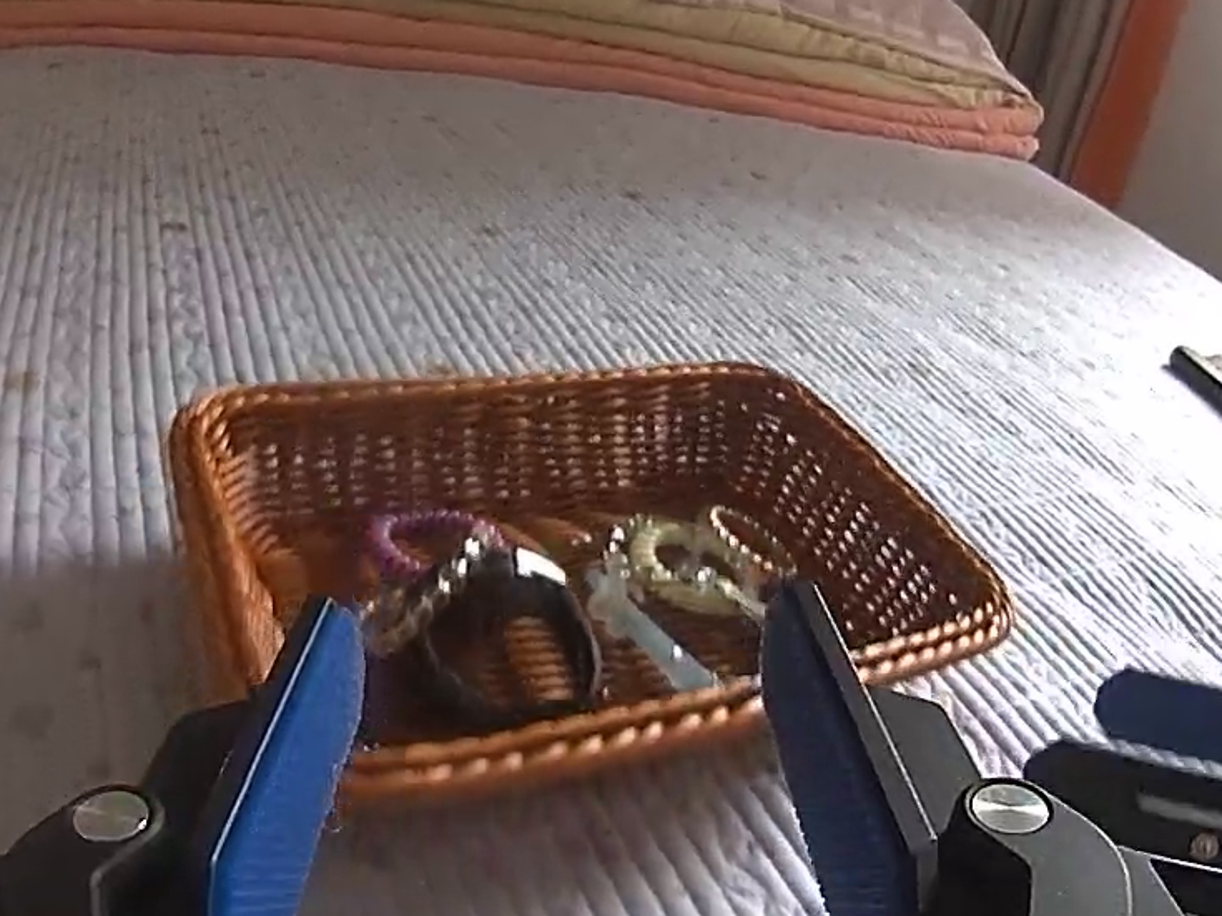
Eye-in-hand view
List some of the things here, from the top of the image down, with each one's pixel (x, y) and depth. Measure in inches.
- brown wicker basket: [275, 489]; 15.4 in
- purple bracelet: [393, 559]; 14.6 in
- beaded bracelet: [755, 559]; 15.8 in
- beaded bracelet: [404, 609]; 12.7 in

